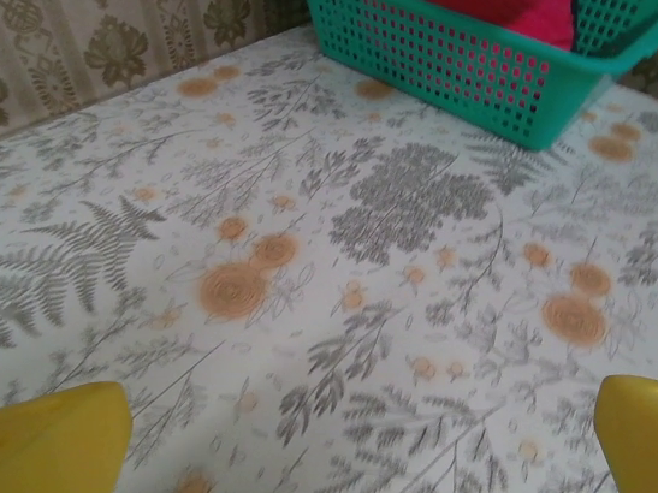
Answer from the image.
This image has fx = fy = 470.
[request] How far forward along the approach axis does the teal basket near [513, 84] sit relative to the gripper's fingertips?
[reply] ~33.8 centimeters
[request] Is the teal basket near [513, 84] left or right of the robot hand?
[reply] right
